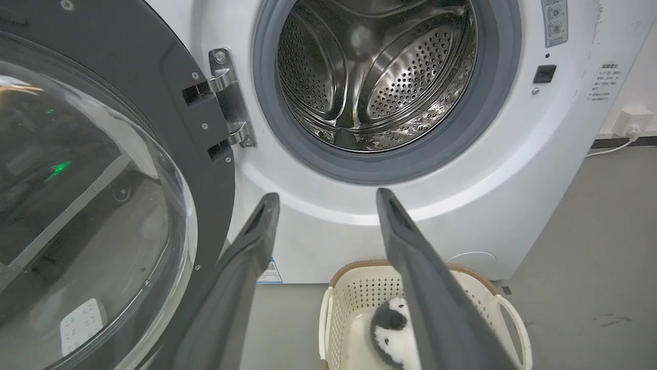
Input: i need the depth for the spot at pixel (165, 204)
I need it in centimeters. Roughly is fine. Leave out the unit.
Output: 29
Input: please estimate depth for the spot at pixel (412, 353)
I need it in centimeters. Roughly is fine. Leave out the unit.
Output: 40
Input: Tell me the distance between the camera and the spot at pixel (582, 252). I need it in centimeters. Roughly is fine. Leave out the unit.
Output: 61
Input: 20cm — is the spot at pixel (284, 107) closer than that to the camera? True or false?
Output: False.
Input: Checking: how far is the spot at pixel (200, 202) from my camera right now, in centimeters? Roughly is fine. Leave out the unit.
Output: 32
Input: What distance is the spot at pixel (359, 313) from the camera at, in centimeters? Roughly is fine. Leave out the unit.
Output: 55
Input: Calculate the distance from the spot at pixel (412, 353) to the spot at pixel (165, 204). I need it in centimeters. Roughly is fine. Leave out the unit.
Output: 43
